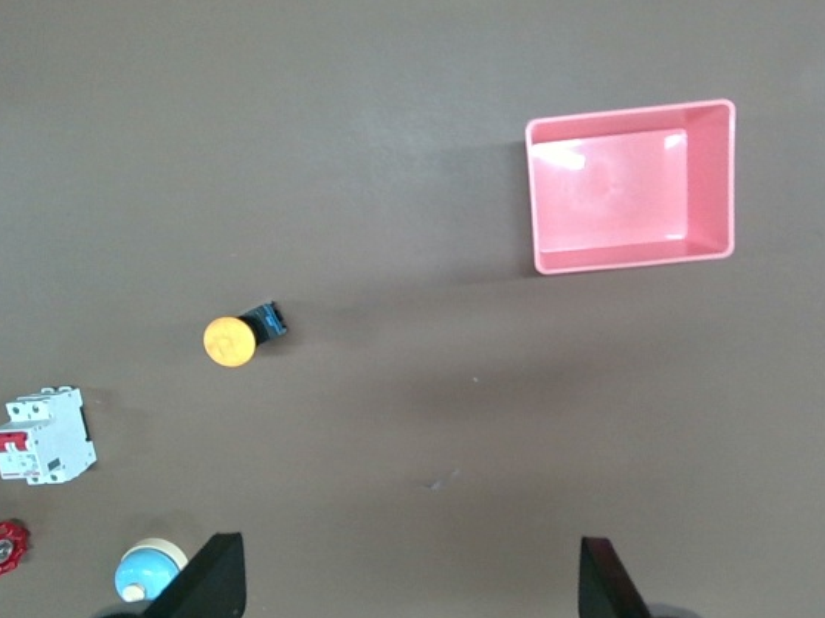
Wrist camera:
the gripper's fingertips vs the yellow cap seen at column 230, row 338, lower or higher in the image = lower
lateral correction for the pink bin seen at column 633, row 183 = right
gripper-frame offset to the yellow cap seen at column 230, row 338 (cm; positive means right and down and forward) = -15.6, -3.3, 27.3
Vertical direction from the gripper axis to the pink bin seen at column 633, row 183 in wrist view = up
